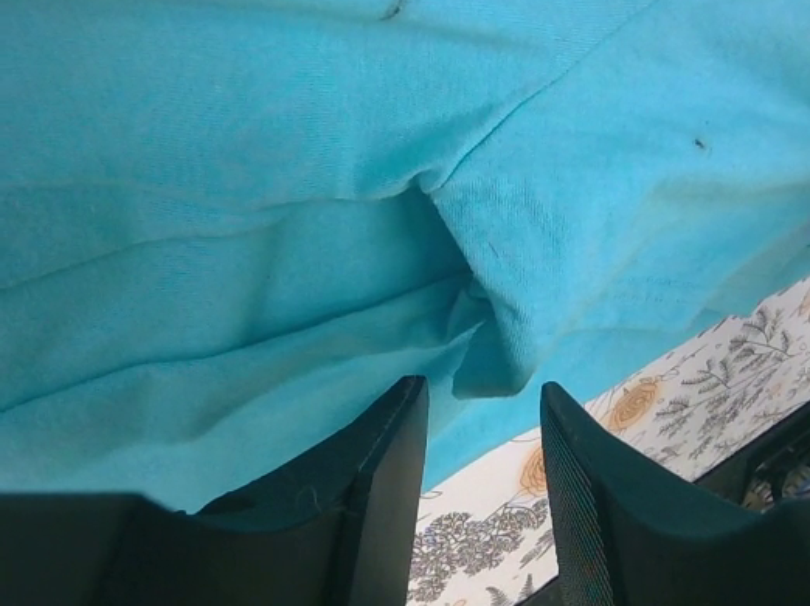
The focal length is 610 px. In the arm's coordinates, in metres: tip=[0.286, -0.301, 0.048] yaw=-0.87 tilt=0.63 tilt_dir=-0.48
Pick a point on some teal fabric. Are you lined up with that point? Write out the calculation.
Teal fabric: at (308, 172)
Where the gripper would land if it went straight down: (431, 340)
Offset right in the image ≈ -0.025 m
Offset up in the image ≈ 0.055 m
Image right, in the arm's axes = (cos(yaw), sin(yaw)) = (cos(-0.87), sin(-0.87)) = (0.645, -0.764)
Image up, in the arm's axes = (-sin(yaw), cos(yaw)) = (0.764, 0.645)
Move = offset right × image right + offset up × image up = -0.025 × (0.645, -0.764) + 0.055 × (0.764, 0.645) = (0.026, 0.055) m
Goal = tip + move = (0.286, -0.301) + (0.026, 0.055) = (0.312, -0.246) m
Distance to move = √(0.026² + 0.055²) = 0.061 m
Lined up (within 0.02 m)? 0.061 ≥ 0.02, so no
